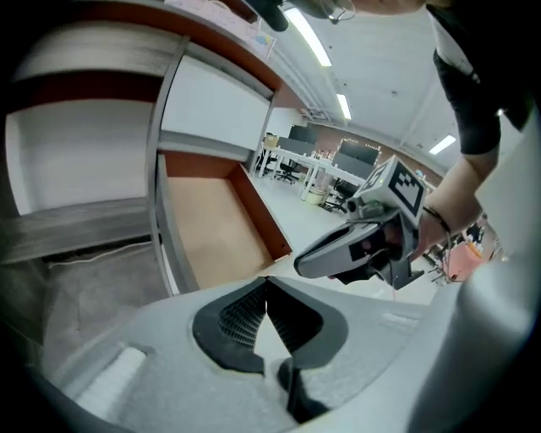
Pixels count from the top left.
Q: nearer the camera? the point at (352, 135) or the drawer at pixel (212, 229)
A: the drawer at pixel (212, 229)
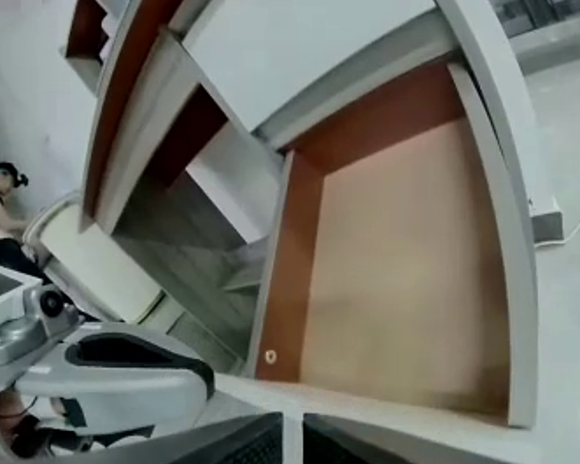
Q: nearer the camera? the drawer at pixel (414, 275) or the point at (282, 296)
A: the drawer at pixel (414, 275)
